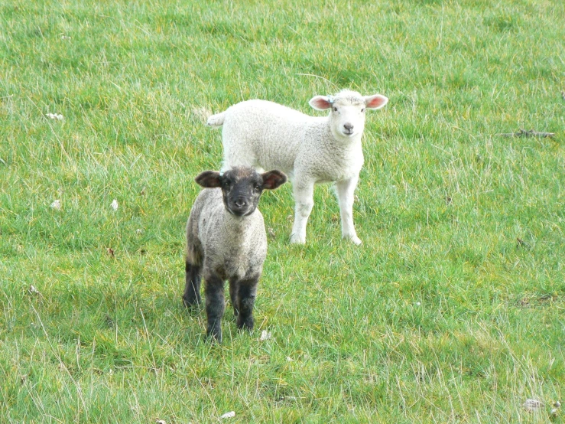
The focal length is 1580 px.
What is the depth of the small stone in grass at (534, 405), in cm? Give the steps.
Edge pixels: (523, 403), (542, 406)
Actual size ~ 10.7 cm
Apparent size = sqrt((542 - 523)**2 + (406 - 403)**2) = 19 px
Distance = focal length * actual size / apparent size = 1580 * 10.7 / 19 = 889.8 cm
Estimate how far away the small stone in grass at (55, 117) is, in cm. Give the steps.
Edge pixels: (45, 115), (63, 117)
Actual size ~ 20.6 cm
Apparent size = sqrt((63 - 45)**2 + (117 - 115)**2) = 18 px
Distance = focal length * actual size / apparent size = 1580 * 20.6 / 18 = 1808.2 cm
